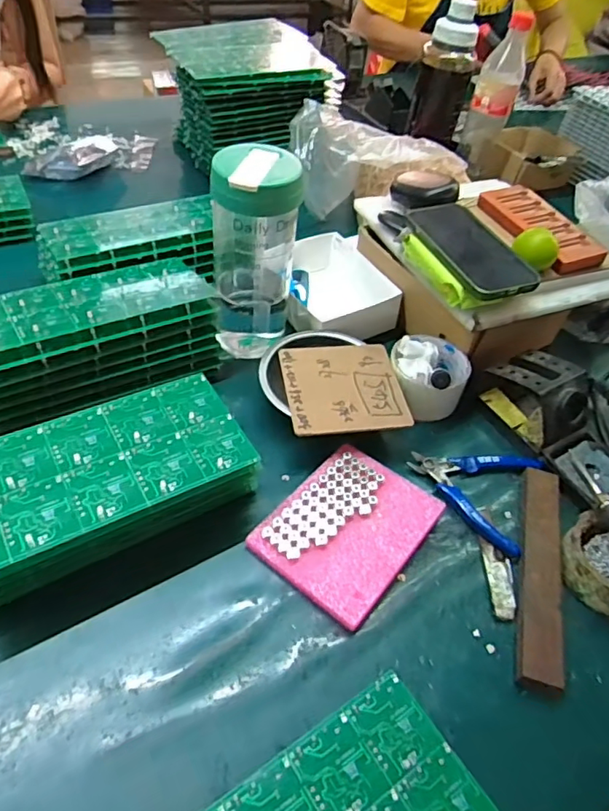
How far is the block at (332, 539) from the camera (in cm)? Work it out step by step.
Opposite edges: (387, 467), (295, 589)
Real size parallel to the image plane ≈ 12.8 cm
Size in pixels = √((387 − 295)² + (589 − 467)²) = 153 px
Focal length ≈ 550 px
Depth = focal length × real size ÷ size in pixels = 550 × 12.8 ÷ 153 = 46.0 cm
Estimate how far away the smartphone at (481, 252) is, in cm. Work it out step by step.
Opposite edges: (422, 207), (516, 295)
Real size parallel to the image plane ≈ 12.9 cm
Size in pixels = √((516 − 422)² + (295 − 207)²) = 129 px
Depth = focal length × real size ÷ size in pixels = 550 × 12.9 ÷ 129 = 55.0 cm
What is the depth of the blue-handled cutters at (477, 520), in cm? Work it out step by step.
Opposite edges: (407, 465), (547, 465)
Real size parallel to the image plane ≈ 12.9 cm
Size in pixels = 547 − 407 = 140 px
Depth = focal length × real size ÷ size in pixels = 550 × 12.9 ÷ 140 = 50.7 cm
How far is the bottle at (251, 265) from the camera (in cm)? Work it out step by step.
Opposite edges: (257, 143), (257, 358)
Real size parallel to the image plane ≈ 21.6 cm
Size in pixels = 358 − 143 = 215 px
Depth = focal length × real size ÷ size in pixels = 550 × 21.6 ÷ 215 = 55.3 cm
